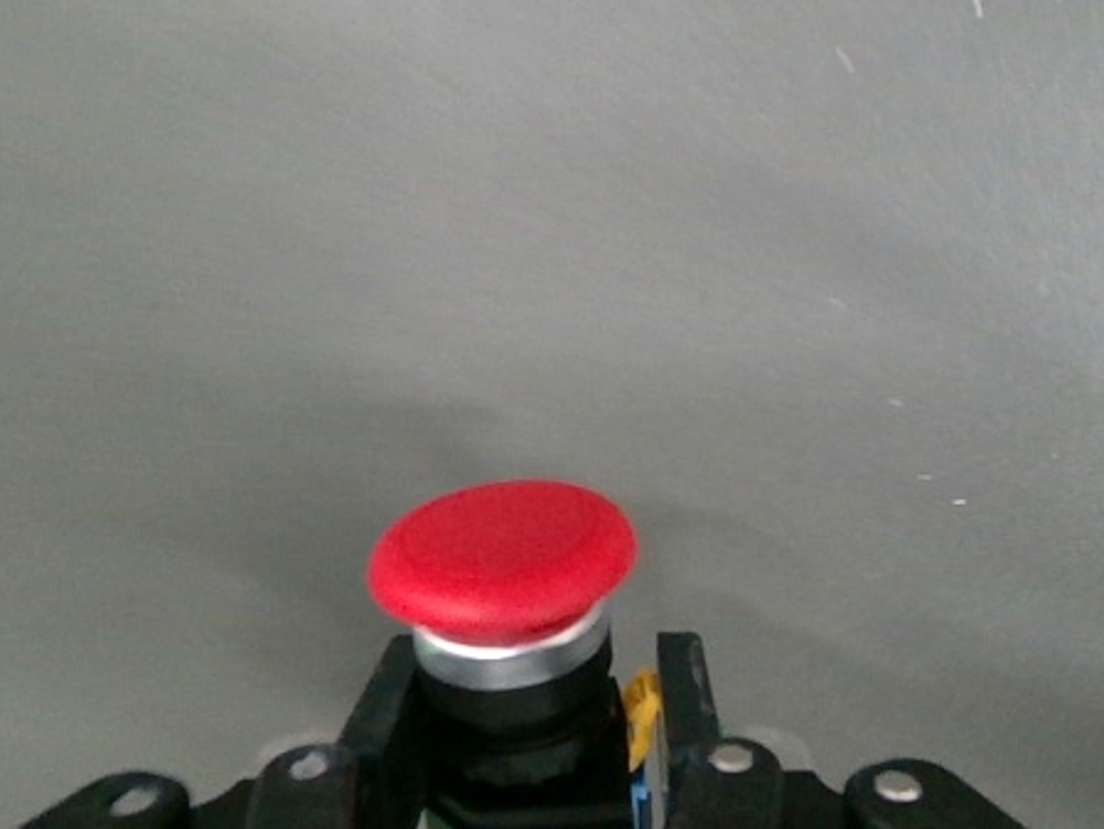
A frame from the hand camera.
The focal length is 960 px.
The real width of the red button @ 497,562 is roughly 3.7 centimetres.
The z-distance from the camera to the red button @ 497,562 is 13.1 centimetres.
